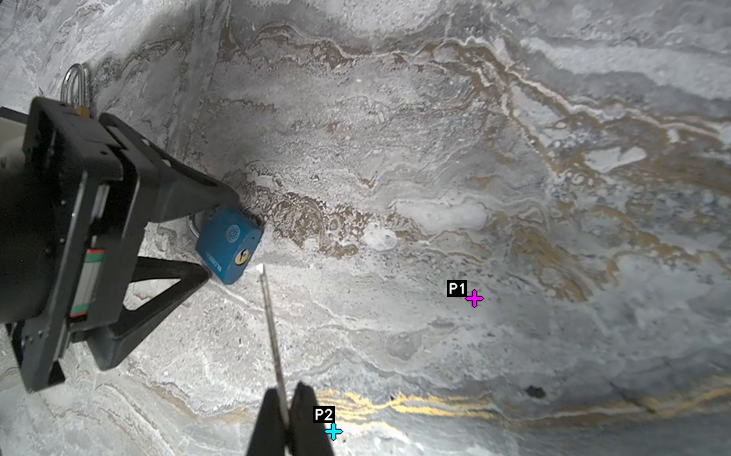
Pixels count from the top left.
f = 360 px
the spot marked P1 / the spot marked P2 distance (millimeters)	88
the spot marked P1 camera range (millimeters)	162
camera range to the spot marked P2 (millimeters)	178
